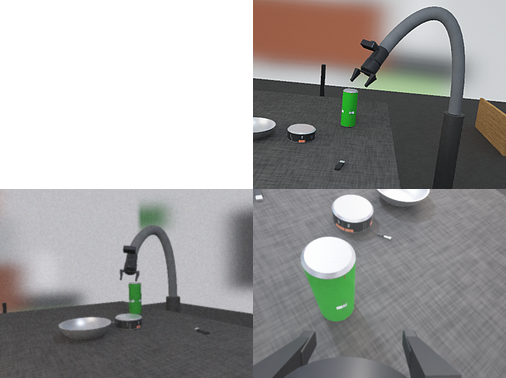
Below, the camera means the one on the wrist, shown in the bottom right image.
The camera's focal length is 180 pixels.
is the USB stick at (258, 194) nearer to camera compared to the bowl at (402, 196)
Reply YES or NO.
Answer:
YES
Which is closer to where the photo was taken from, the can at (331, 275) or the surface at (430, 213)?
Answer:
That would be the can at (331, 275).
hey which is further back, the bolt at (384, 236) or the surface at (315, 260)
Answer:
I think the bolt at (384, 236).
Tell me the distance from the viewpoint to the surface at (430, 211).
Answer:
Roughly 44.7 cm from the viewpoint.
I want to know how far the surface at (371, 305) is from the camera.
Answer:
Approximately 29.8 cm.
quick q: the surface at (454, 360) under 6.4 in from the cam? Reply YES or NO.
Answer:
NO
